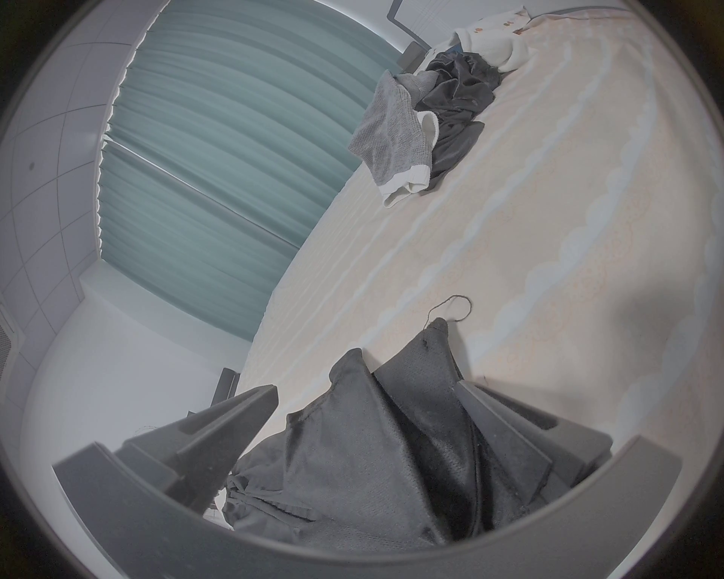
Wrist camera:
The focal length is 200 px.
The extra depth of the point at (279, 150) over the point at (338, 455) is 104.5 cm.
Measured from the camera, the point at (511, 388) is 7.7 cm away.
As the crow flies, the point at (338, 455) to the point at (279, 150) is 166.4 cm.
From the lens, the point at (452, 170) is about 20.7 cm away.
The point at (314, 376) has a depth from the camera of 25.3 cm.
